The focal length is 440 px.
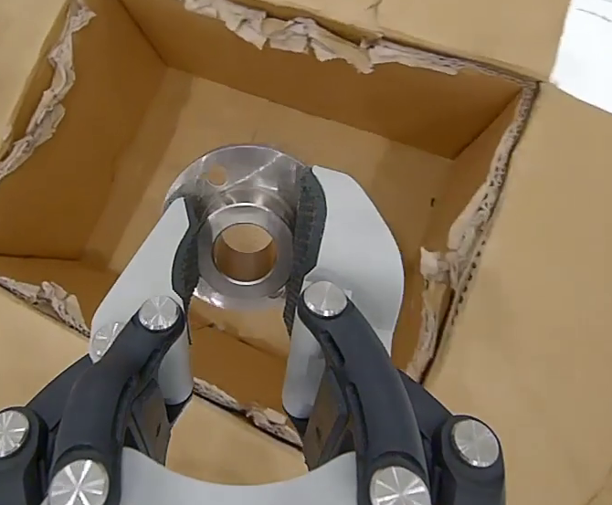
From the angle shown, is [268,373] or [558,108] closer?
[558,108]

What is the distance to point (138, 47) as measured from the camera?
13.87 inches

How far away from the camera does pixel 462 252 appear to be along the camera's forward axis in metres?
0.25

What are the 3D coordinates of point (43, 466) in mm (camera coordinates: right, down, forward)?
(-45, 36, 73)

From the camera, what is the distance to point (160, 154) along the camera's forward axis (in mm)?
412

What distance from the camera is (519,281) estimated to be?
0.788ft

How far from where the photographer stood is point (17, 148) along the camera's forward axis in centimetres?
27.2

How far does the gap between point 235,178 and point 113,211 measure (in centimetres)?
34.4

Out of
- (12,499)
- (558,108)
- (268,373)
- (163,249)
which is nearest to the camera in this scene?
(12,499)

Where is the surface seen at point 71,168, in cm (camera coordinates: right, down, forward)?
(-19.9, -6.8, 33.9)

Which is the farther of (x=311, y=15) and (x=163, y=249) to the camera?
(x=311, y=15)

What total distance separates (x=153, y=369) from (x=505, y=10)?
266 mm

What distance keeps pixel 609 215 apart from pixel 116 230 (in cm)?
39.0

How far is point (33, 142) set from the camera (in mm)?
280

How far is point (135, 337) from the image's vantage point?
84 millimetres

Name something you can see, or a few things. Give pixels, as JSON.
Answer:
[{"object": "flanged metal bushing", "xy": [245, 256]}]

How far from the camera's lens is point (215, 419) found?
24.3cm
